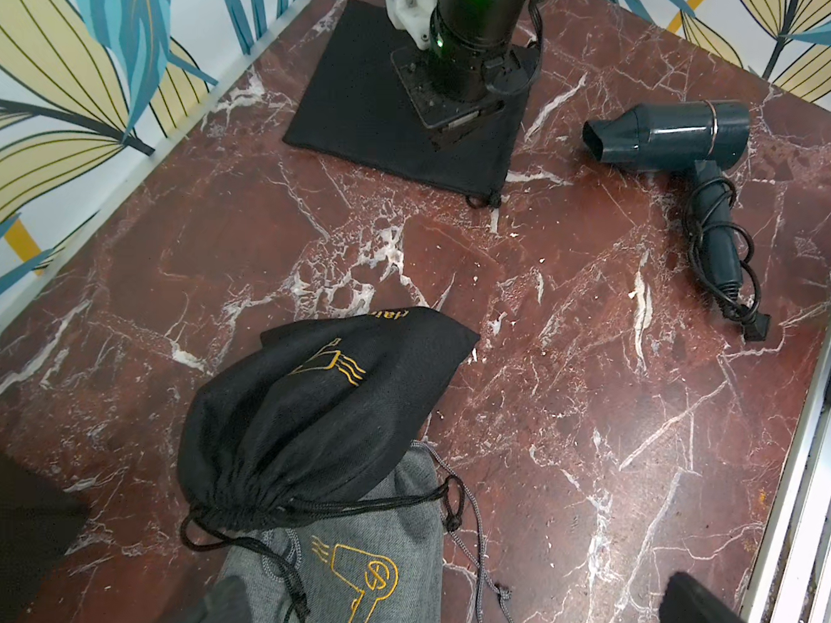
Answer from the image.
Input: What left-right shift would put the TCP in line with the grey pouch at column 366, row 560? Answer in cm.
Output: left: 6.1 centimeters
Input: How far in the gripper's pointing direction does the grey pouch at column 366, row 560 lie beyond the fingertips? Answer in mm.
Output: about 135 millimeters
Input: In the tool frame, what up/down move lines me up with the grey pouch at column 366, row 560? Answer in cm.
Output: down: 16.0 centimeters
